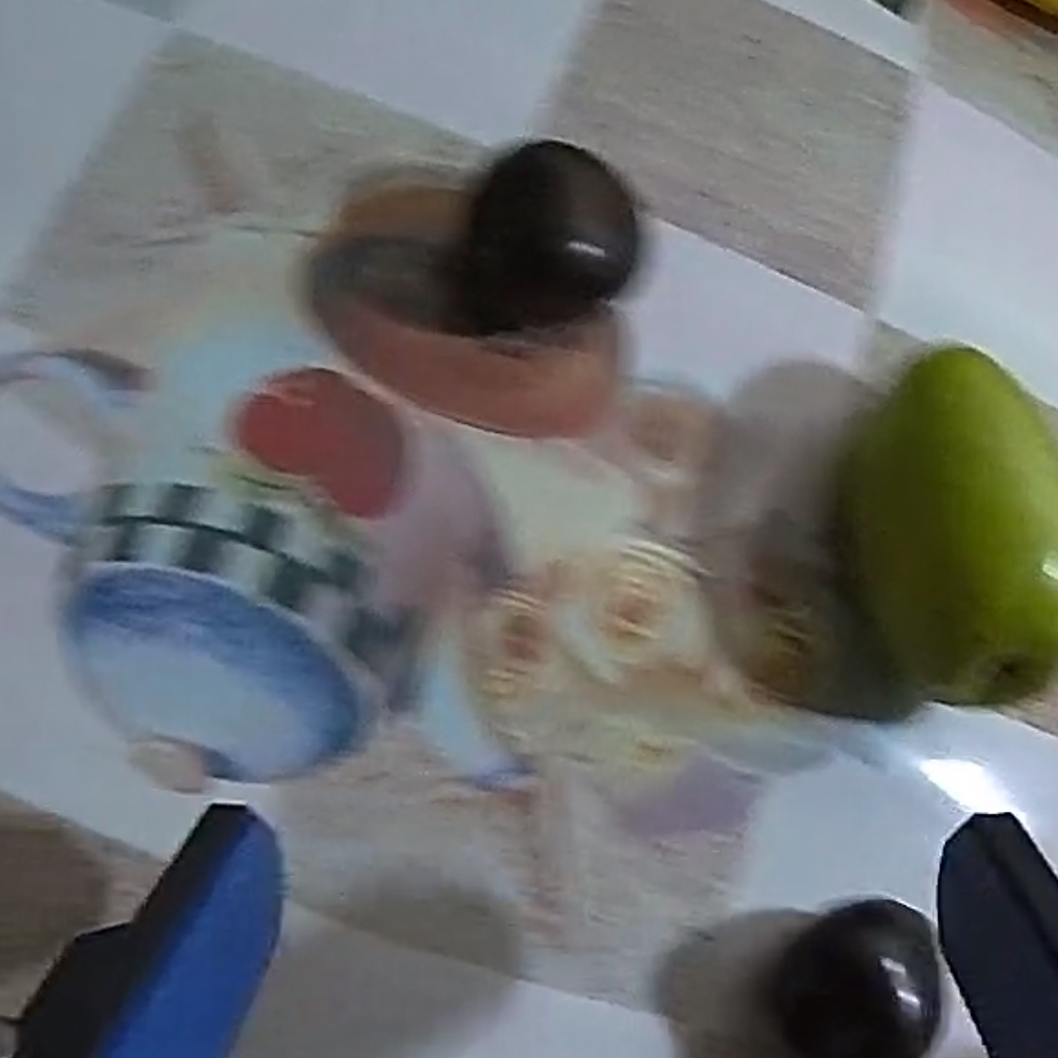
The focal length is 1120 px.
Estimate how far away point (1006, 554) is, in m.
0.15
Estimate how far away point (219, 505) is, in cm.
15.0
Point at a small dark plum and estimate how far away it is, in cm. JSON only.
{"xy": [556, 228], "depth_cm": 15.6}
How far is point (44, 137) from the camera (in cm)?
15.7
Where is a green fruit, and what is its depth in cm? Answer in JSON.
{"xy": [960, 499], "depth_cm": 15.3}
